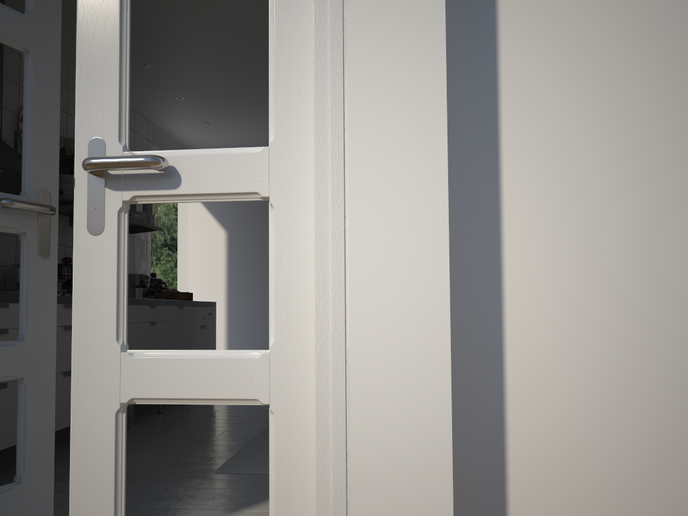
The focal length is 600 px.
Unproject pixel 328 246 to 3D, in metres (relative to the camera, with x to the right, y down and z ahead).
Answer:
(-0.03, -0.07, 1.20)

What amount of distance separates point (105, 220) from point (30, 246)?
68 centimetres

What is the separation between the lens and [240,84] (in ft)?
15.7

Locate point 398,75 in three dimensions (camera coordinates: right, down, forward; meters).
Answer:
(0.11, -0.42, 1.20)

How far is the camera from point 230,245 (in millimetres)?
6614

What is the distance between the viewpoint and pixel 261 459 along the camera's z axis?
297 cm

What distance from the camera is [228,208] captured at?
6637mm

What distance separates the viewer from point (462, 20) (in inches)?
55.3

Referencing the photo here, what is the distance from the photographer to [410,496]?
1.16 meters

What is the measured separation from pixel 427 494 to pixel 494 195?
2.22 ft

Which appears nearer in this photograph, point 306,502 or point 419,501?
point 419,501

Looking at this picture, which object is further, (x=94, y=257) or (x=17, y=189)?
(x=17, y=189)

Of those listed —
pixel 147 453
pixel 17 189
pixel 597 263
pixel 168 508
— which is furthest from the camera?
pixel 17 189

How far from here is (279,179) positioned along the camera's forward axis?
4.18ft

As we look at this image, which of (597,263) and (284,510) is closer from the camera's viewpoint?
(284,510)

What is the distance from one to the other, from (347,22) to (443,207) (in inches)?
17.0

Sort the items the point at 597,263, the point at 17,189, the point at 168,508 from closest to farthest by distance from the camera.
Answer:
the point at 597,263 < the point at 168,508 < the point at 17,189

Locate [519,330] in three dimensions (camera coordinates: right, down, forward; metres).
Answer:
(0.40, 0.11, 1.36)

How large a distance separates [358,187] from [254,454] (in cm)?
224

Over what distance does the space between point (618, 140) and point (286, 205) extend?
0.77 metres

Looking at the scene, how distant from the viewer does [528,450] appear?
1341mm

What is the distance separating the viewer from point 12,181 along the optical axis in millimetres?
3252

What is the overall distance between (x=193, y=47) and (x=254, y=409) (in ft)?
8.71
